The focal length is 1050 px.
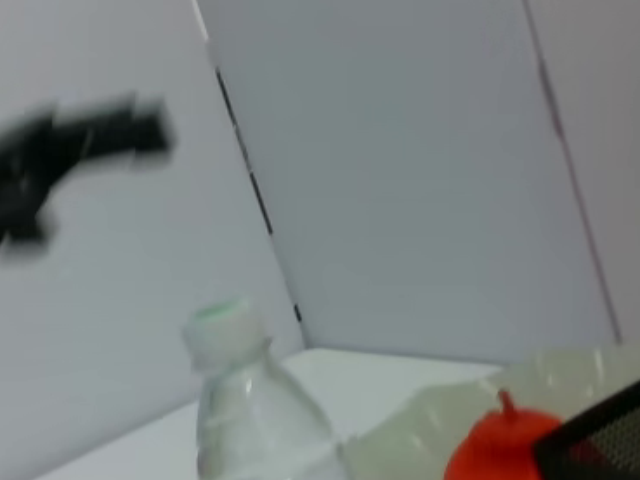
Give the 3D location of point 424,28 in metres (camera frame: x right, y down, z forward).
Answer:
(0.073, -0.149, 0.750)

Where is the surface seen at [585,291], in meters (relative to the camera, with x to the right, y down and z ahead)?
(0.177, 0.035, 0.715)

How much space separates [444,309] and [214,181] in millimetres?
277

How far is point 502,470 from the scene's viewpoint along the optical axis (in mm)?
488

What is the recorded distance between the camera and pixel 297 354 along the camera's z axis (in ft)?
3.393

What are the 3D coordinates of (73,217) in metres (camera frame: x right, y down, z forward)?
(-0.221, -0.020, 0.930)

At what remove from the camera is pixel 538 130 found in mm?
698

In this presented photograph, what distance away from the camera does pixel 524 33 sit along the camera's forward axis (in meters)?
0.678

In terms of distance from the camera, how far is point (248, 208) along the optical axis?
101.9 centimetres

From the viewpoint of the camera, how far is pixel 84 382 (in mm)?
934

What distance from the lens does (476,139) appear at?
748mm

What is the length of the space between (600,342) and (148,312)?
0.424 metres

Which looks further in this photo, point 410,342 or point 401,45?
point 410,342

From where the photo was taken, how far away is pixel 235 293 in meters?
1.011

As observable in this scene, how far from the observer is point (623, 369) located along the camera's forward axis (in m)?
0.594

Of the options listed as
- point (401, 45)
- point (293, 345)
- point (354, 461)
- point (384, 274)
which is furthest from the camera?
point (293, 345)

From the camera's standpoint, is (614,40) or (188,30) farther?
(188,30)

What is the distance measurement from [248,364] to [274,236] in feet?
2.071

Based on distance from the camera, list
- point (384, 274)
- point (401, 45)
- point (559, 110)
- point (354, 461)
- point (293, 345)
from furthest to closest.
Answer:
point (293, 345) > point (384, 274) > point (401, 45) > point (559, 110) > point (354, 461)

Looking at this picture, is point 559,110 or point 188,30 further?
point 188,30

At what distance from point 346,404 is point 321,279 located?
178 mm

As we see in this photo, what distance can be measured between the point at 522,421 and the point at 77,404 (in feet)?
1.765

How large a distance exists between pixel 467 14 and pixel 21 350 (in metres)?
0.478
